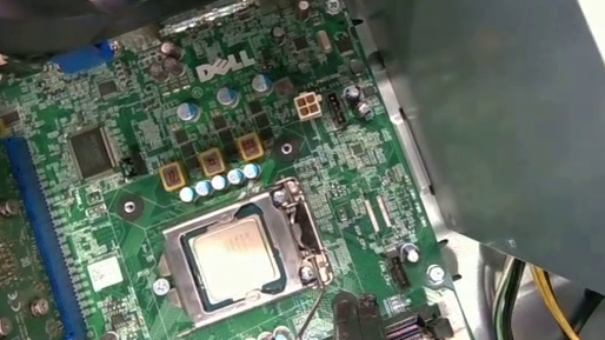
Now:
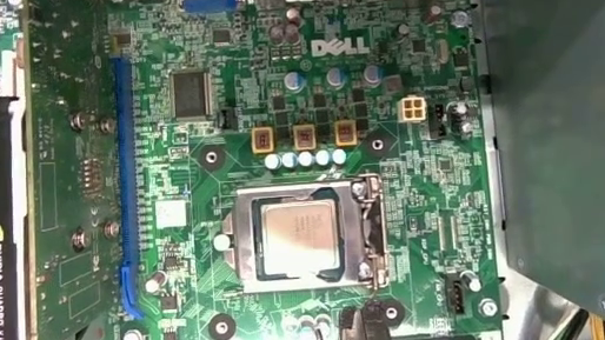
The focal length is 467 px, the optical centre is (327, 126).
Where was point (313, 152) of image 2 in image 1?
[224, 174]
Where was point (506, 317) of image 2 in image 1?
[458, 276]
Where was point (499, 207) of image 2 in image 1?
[422, 174]
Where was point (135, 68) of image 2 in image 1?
[31, 142]
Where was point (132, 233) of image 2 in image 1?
[69, 304]
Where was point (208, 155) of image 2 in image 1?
[127, 206]
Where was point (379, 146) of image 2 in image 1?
[288, 149]
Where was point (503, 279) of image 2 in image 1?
[445, 241]
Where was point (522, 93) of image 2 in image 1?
[402, 61]
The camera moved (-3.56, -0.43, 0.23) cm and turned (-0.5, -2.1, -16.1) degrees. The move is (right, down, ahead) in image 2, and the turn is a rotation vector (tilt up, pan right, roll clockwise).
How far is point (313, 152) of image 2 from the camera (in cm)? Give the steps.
In image 1: (224, 174)
Lens distortion: small
With the camera's turn undone = (224, 174) rotated by (0.5, 2.1, 16.1) degrees = (233, 142)
Disparity in x = 233 - 313 = -80 px
Pixels from centre = 233 - 327 = -94 px
Depth = (focal length × move right - pixels from centre × move ahead) / disparity = (467 × (-3.56) - (-94) × 0.23) / (-80) = (-1662.52 - (-21.62)) / (-80) = -1640.9 / (-80) = 20.5 cm
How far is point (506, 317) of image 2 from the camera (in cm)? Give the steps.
In image 1: (458, 276)
Lens distortion: small
With the camera's turn undone = (458, 276) rotated by (0.5, 2.1, 16.1) degrees = (429, 306)
Disparity in x = 429 - 506 = -77 px
Pixels from centre = 429 - 327 = 102 px
Depth = (focal length × move right - pixels from centre × move ahead) / disparity = (467 × (-3.56) - 102 × 0.23) / (-77) = (-1662.52 - 23.46) / (-77) = -1685.98 / (-77) = 21.9 cm
